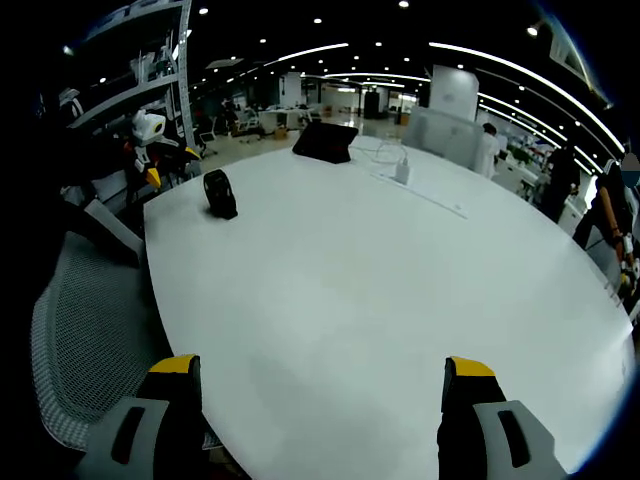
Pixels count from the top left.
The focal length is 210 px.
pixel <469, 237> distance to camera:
345 mm.
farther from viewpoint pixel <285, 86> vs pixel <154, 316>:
Pixel <285, 86>.
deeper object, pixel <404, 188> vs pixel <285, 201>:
Pixel <404, 188>.
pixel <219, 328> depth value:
215 mm.
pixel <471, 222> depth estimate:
386 mm.
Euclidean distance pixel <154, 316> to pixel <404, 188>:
580 mm.
